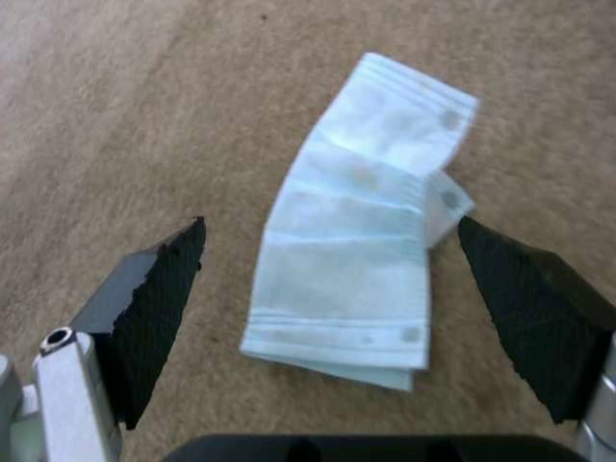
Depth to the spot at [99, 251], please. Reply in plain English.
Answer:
The spot at [99, 251] appears at a camera distance of 19.8cm.
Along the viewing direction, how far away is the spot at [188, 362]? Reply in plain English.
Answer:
Measured from the camera, the spot at [188, 362] is 14.9cm away.
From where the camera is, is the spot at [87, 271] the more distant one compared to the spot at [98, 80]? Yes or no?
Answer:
no
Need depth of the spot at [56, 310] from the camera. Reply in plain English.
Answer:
From where the picture was taken, the spot at [56, 310] is about 19.1cm away.
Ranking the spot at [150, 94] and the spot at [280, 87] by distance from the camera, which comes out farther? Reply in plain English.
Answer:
Of the spot at [150, 94] and the spot at [280, 87], the one sitting further away is the spot at [150, 94].
